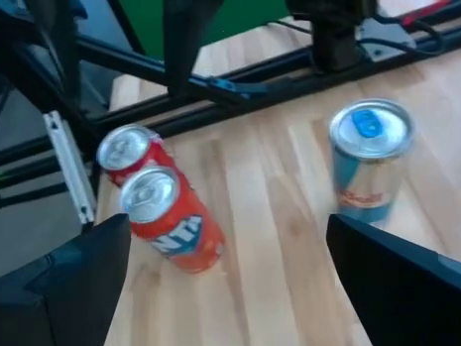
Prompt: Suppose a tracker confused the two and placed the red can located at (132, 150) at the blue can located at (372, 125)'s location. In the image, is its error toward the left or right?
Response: right

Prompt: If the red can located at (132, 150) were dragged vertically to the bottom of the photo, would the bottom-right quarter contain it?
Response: no

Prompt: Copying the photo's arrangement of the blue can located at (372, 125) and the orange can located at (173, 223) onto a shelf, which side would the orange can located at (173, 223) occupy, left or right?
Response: left

